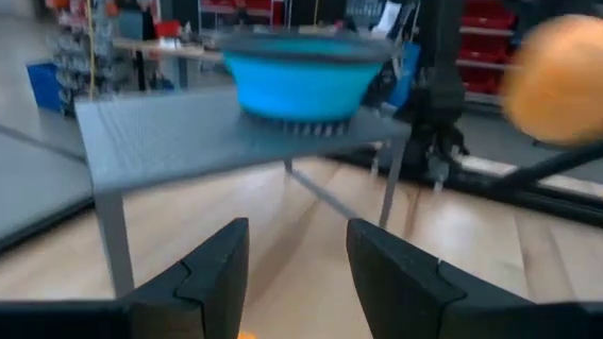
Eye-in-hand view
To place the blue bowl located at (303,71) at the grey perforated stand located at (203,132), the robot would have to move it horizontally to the left in the image.
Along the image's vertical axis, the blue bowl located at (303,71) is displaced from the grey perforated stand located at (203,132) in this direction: up.
